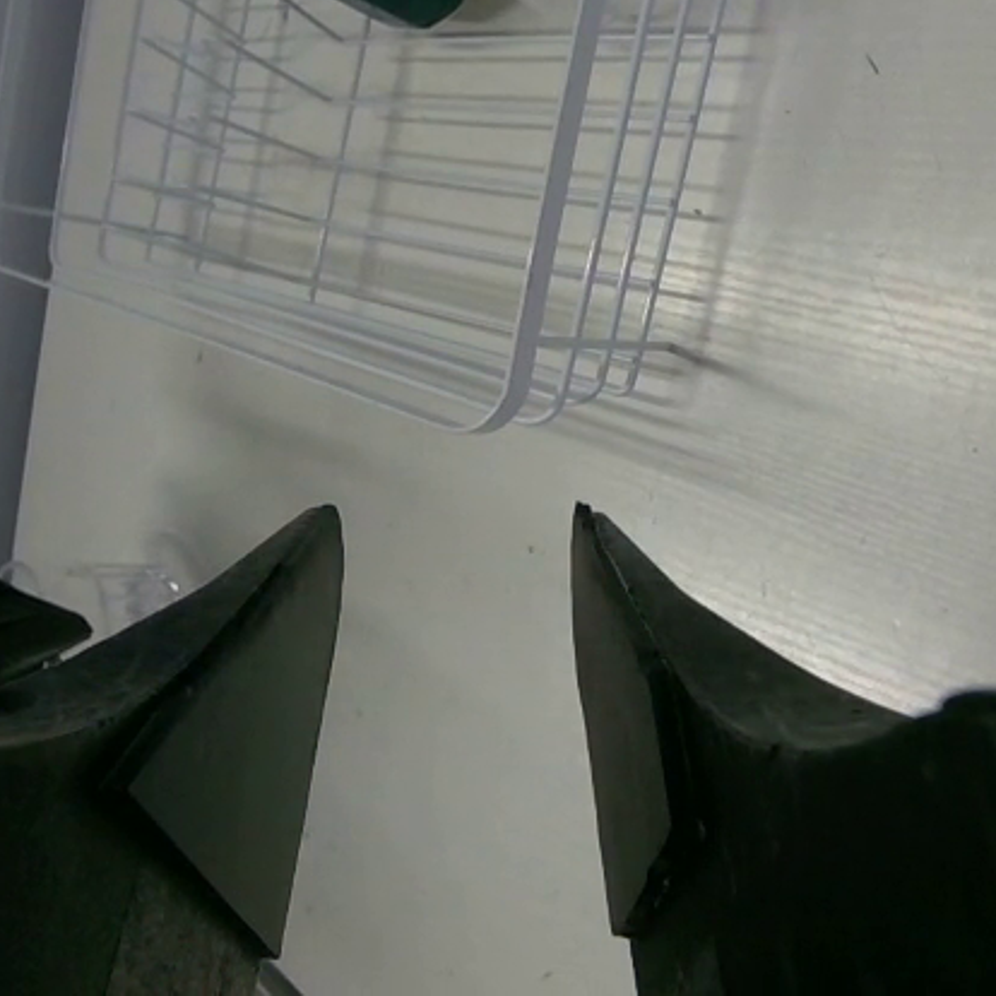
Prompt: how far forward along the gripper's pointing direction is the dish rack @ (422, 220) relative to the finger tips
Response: roughly 11.3 inches

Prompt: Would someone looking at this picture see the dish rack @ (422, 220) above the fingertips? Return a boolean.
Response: true

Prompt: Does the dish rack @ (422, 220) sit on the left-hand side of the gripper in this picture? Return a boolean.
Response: true

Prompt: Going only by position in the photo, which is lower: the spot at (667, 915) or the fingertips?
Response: the spot at (667, 915)

